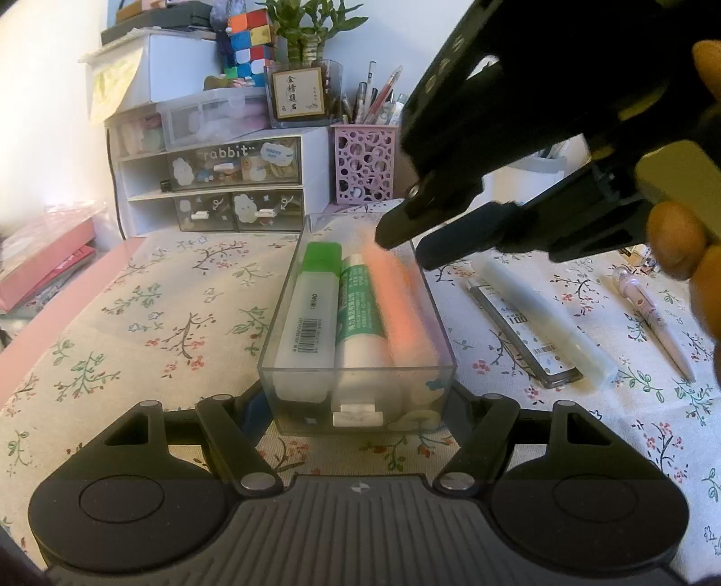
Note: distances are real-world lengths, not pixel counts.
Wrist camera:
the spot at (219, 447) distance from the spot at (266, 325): 14 cm
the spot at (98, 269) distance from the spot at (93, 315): 10 cm
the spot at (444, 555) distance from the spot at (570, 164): 50 cm
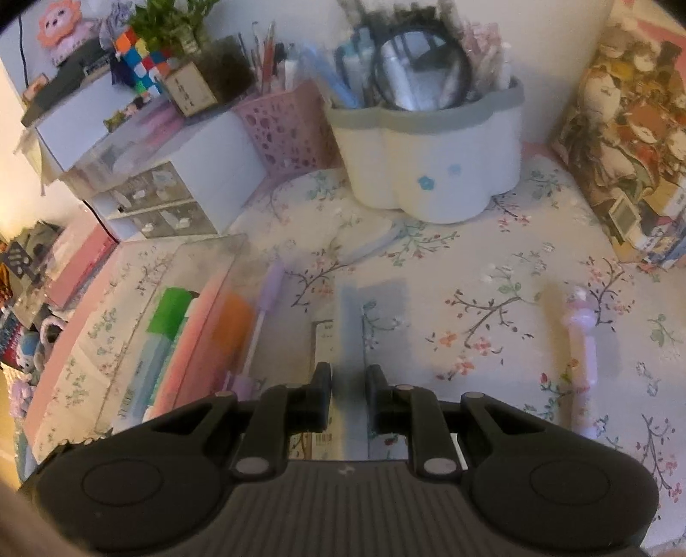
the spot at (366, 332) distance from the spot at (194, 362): 10 cm
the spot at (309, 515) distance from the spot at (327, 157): 33 cm
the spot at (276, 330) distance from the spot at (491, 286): 14 cm
